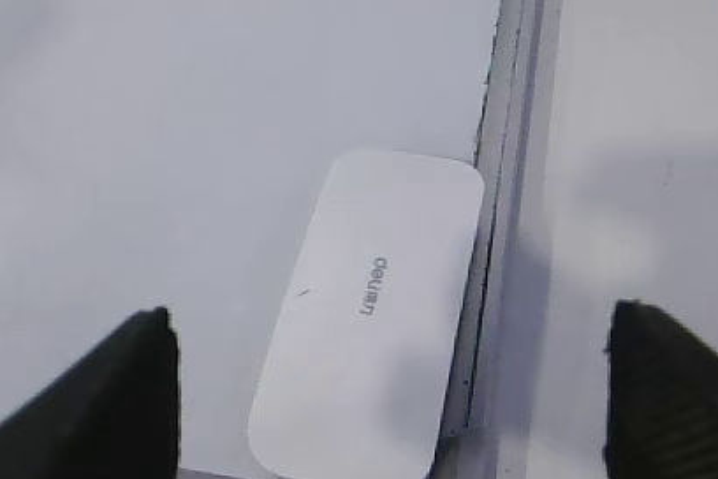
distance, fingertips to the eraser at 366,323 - 20.6 cm
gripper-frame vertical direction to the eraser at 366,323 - down
